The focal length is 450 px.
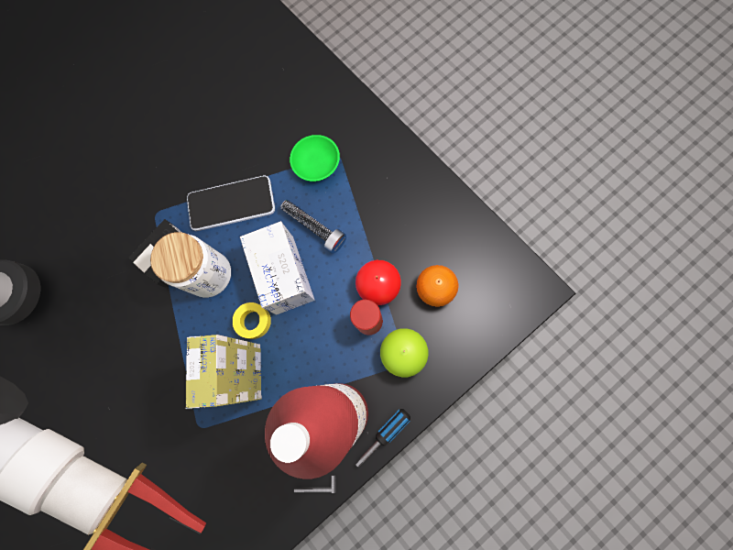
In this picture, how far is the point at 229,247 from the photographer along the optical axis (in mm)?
748

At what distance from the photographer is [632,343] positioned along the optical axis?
1.240 meters

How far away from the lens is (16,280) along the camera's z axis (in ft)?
2.384

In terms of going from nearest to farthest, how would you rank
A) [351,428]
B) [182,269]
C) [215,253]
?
[351,428]
[182,269]
[215,253]

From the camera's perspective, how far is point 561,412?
121.5 cm

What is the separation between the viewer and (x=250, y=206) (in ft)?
2.467

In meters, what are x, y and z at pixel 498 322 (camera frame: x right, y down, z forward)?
(0.204, 0.073, 0.687)

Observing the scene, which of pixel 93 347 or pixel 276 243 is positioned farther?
pixel 93 347

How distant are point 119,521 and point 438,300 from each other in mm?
577

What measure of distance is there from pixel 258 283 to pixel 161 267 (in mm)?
134

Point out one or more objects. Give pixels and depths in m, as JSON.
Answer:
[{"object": "phone", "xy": [230, 203], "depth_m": 0.756}, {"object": "box", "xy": [277, 269], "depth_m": 0.650}, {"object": "screwdriver", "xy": [387, 433], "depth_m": 0.643}]

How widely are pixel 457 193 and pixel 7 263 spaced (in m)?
0.750

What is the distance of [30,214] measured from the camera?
2.596ft

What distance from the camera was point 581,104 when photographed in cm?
141.0

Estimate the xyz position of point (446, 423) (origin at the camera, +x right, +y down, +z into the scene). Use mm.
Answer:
(221, 410, 1231)

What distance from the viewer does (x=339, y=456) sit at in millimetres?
434

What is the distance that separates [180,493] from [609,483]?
3.493ft

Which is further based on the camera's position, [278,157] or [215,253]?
[278,157]
